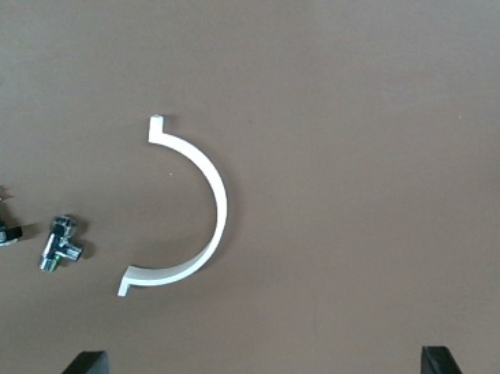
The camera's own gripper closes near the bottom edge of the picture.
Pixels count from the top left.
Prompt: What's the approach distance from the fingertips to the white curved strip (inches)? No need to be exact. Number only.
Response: 16

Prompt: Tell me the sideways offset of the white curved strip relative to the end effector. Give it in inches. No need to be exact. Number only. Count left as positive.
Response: 7

